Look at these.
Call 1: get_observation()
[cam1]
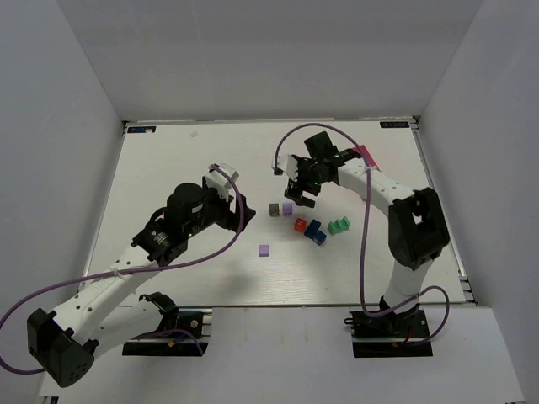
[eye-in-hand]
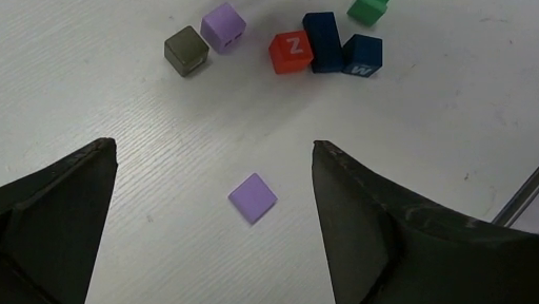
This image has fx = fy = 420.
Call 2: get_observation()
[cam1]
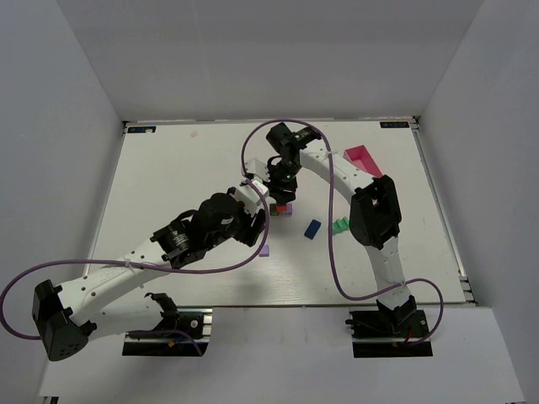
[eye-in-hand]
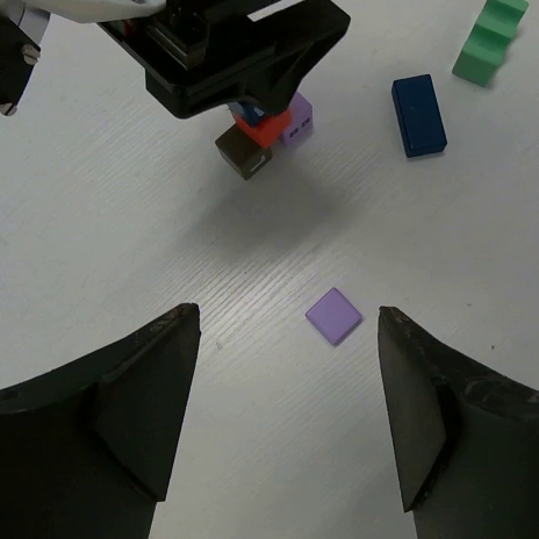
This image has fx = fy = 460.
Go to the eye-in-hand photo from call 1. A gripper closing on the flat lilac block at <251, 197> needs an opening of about 3.3 cm.
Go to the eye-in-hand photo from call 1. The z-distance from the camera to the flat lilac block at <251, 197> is 34.8 cm.
